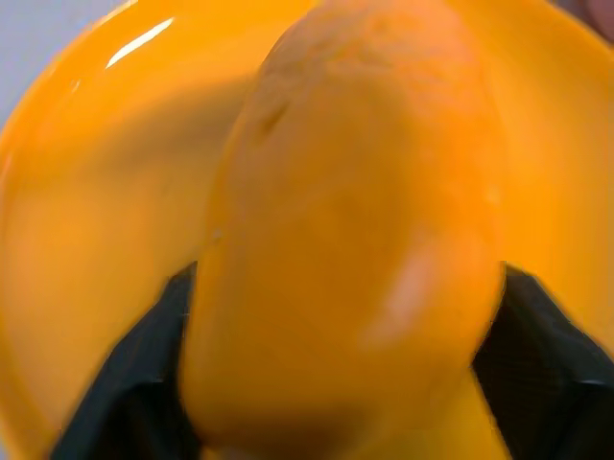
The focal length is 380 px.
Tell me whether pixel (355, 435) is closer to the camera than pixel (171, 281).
Yes
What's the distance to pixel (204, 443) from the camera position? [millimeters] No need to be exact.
About 63mm
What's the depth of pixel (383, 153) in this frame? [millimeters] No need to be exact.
About 57mm
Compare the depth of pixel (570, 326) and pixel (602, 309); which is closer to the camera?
Pixel (570, 326)
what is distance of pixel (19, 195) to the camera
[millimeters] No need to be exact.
About 115mm
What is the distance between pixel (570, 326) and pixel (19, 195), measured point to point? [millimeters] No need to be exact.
About 147mm
